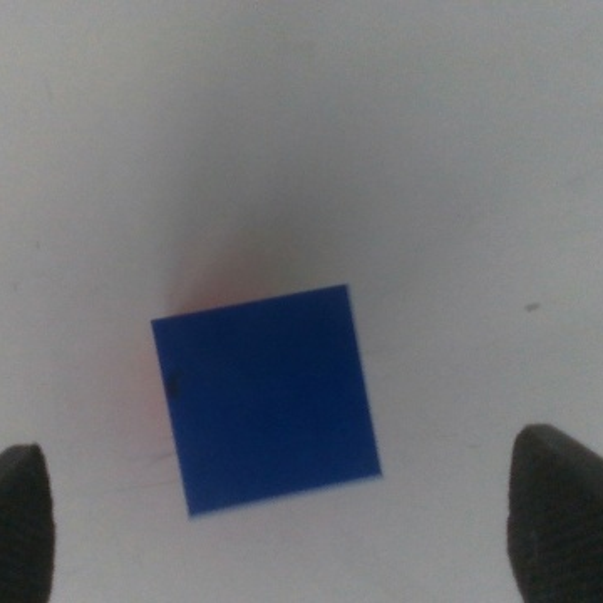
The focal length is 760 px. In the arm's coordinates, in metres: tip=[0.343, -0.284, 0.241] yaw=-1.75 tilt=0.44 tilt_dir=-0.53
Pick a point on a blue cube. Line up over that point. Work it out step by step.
Blue cube: at (258, 357)
Spot straight below the gripper: (232, 432)
Error right in the image ≈ 0.009 m
Error up in the image ≈ 0.020 m
Image right, in the arm's axes = (cos(yaw), sin(yaw)) = (cos(-1.75), sin(-1.75)) = (-0.178, -0.984)
Image up, in the arm's axes = (-sin(yaw), cos(yaw)) = (0.984, -0.178)
Move = error right · image right + error up · image up = 0.009 · (-0.178, -0.984) + 0.020 · (0.984, -0.178) = (0.018, -0.012) m
Target = tip + move = (0.343, -0.284) + (0.018, -0.012) = (0.361, -0.296) m
Distance to move = √(0.018² + (-0.012)²) = 0.022 m
Lined up to begin with (within 0.02 m)? 0.022 ≥ 0.02, so no
